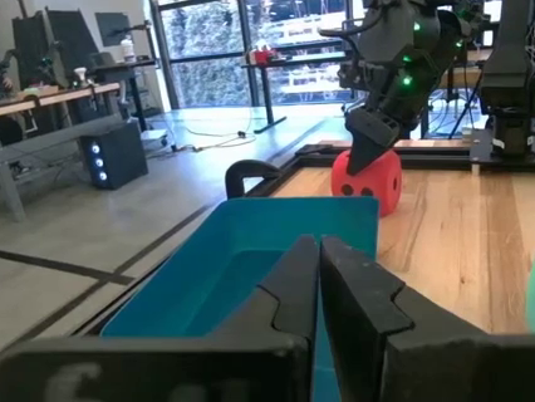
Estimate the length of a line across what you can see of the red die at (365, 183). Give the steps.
Physical span ≈ 9.6 cm
Edge pixels: (332, 183), (401, 183)
Span in pixels = 401 - 332 = 69 px
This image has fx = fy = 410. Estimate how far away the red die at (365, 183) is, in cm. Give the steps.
Distance from the camera = focal length × physical span / span in pixels = 410 × 9.6 / 69 = 57.0 cm
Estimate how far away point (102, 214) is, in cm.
301.9
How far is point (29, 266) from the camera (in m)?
2.36
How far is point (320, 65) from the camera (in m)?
4.70
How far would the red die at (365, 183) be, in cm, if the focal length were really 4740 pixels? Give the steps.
Distance from the camera = focal length × physical span / span in pixels = 4740 × 9.6 / 69 = 659.5 cm
